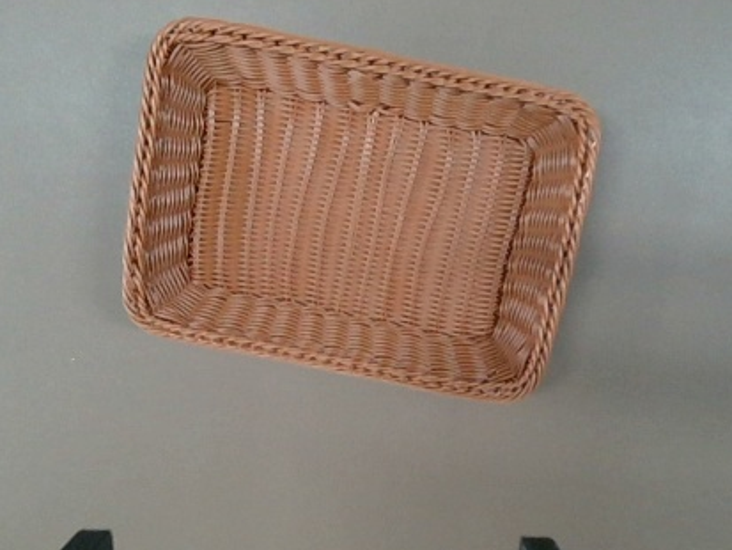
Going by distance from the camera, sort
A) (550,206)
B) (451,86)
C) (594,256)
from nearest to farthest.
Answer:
(451,86)
(550,206)
(594,256)

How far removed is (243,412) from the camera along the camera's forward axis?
0.623 m

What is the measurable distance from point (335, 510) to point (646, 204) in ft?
1.278

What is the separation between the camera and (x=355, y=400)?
2.030 ft

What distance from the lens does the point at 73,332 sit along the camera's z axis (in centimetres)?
61.4

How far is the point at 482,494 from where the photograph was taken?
63.0cm

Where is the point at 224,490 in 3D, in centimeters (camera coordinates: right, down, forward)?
(-13.4, 20.3, 63.5)

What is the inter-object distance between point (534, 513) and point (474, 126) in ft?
1.168

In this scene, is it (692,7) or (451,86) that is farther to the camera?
(692,7)

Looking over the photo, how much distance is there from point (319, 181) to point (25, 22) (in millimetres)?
276

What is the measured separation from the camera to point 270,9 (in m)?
0.570

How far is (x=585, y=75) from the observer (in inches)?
22.53

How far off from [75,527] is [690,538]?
0.586 metres

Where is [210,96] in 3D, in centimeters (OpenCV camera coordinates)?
(-12.9, -14.7, 57.6)

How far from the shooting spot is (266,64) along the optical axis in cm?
54.0

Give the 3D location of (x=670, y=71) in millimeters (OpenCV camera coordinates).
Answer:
(249, -165, 571)

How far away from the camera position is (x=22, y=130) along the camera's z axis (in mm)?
588

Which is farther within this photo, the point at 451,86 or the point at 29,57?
the point at 29,57

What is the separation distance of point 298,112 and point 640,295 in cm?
33.3

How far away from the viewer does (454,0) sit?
566 mm

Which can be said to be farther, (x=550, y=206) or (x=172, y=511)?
(x=172, y=511)

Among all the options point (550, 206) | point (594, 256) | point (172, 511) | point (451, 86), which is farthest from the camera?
point (172, 511)

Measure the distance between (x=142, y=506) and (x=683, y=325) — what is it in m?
0.523
